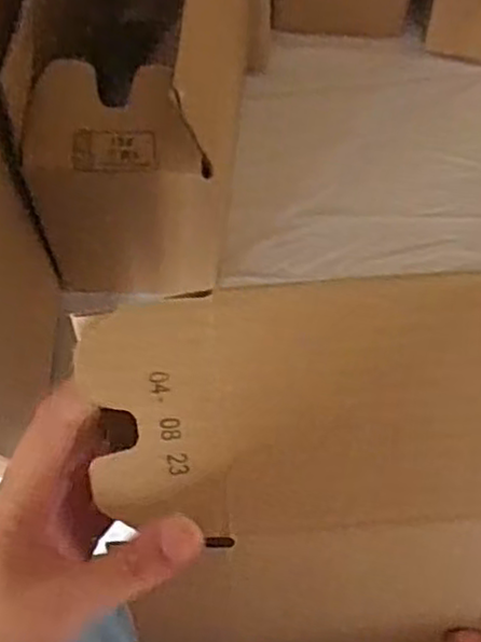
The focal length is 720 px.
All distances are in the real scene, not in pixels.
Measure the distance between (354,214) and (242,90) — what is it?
11.2 cm

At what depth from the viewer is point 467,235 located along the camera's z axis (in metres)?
0.515

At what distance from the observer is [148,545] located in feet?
0.777

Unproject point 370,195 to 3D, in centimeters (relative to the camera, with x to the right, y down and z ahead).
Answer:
(9.1, -8.0, 53.2)

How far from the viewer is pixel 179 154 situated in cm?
39.9

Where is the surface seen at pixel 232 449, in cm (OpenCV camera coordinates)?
(-0.3, 4.8, 26.2)

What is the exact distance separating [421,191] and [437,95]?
0.085 meters

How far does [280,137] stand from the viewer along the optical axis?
544 millimetres

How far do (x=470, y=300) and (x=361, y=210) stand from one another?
0.890 ft

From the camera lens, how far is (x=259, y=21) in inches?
20.75

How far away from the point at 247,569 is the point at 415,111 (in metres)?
0.398

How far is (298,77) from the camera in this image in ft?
1.876

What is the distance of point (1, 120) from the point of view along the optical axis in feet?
1.240

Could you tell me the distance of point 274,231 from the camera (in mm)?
506

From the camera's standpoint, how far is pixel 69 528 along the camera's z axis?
0.278 metres

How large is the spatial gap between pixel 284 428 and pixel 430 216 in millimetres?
306

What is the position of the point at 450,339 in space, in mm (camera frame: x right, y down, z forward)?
(75, 8, 261)

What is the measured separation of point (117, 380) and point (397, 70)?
416 millimetres
